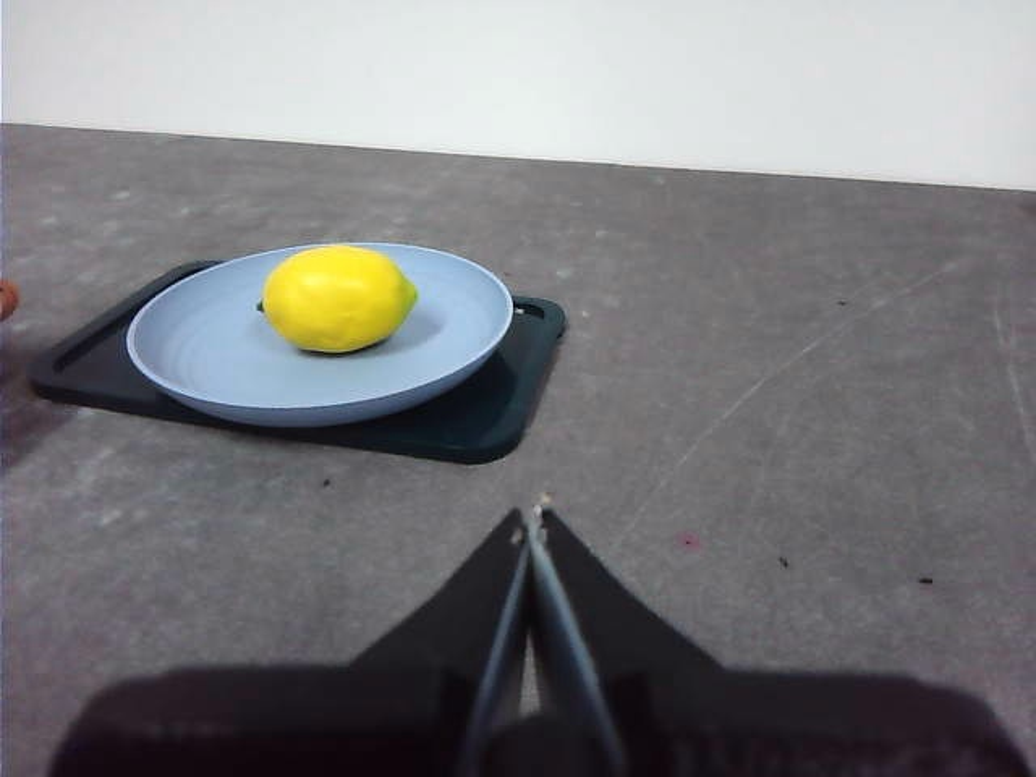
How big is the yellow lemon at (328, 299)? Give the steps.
Actual size ~ 8.1 cm
Edges: (263, 299), (416, 299)
Size in the image = 416 - 263 = 153 px
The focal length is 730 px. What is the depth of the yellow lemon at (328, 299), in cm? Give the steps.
Distance = focal length * actual size / size in the image = 730 * 8.1 / 153 = 38.6 cm
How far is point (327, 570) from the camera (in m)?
0.291
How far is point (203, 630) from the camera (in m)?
0.266
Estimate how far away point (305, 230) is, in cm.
59.9
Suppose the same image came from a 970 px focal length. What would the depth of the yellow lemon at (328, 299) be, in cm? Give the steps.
Distance = focal length * actual size / size in the image = 970 * 8.1 / 153 = 51.4 cm
